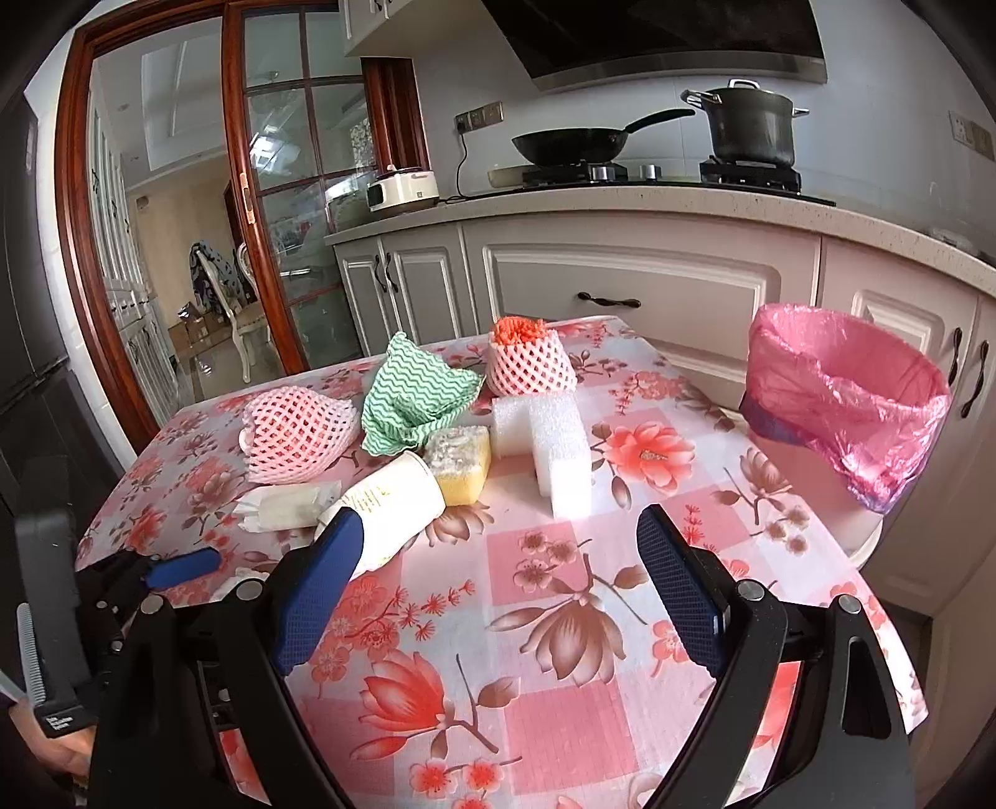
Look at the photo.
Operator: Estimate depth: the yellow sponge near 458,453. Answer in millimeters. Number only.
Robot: 280
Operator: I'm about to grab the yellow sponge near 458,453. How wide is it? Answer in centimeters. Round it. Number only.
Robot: 4
